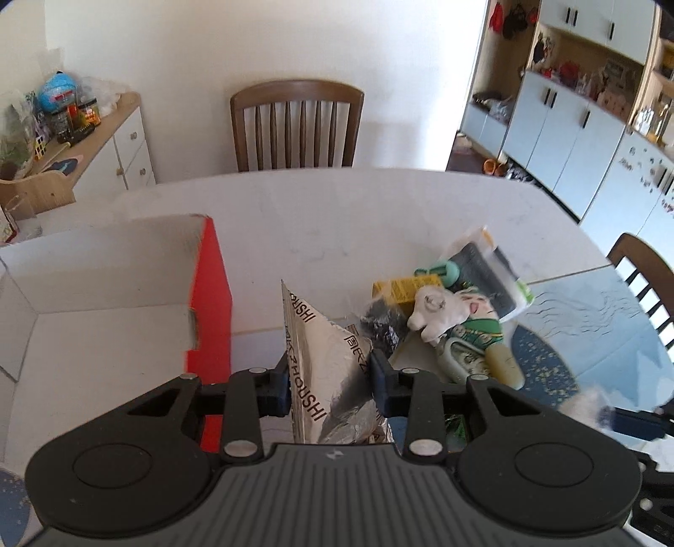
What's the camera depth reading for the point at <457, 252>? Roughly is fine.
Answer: around 35 centimeters
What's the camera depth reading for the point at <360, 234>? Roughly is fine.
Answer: around 41 centimeters
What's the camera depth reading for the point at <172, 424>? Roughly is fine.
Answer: around 6 centimeters
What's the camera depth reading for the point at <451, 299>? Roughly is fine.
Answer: around 27 centimeters
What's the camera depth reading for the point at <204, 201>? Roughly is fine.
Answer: around 43 centimeters
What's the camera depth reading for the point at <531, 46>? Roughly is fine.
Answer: around 158 centimeters
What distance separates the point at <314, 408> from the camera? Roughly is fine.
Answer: around 11 centimeters
